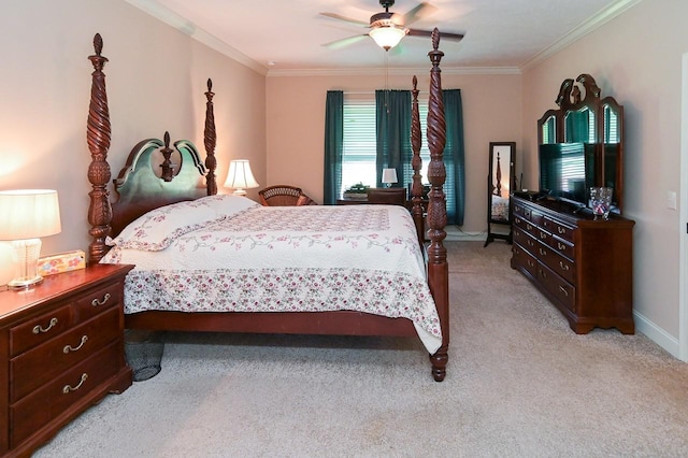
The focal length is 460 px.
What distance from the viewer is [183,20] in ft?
13.9

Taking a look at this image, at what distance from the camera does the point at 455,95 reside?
6824 mm

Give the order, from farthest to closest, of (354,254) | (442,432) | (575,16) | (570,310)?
(575,16)
(570,310)
(354,254)
(442,432)

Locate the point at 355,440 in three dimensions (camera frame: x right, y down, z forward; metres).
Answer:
(0.05, 0.99, 2.15)

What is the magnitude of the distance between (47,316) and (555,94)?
5.56 m

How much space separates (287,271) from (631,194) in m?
2.82

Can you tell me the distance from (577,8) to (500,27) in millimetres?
809

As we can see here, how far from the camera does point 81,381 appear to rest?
2332mm

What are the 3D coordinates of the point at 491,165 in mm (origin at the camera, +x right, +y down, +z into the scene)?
(2195, -950, 6777)

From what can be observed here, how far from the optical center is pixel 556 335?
3.42m

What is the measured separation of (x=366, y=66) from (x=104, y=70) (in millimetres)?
4137

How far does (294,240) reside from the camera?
2877mm

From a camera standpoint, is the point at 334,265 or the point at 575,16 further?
the point at 575,16

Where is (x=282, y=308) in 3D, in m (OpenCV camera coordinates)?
(-0.38, 0.49, 2.84)

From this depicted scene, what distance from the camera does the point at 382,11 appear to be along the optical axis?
411 centimetres

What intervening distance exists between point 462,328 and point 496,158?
12.8ft

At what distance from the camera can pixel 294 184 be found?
714cm

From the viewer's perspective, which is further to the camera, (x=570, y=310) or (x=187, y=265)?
(x=570, y=310)

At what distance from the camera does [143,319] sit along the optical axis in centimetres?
297

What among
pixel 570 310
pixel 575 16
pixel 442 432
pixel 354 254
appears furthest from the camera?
pixel 575 16

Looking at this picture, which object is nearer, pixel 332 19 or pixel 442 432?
pixel 442 432

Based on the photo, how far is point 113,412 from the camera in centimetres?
242

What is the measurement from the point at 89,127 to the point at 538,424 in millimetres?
3036
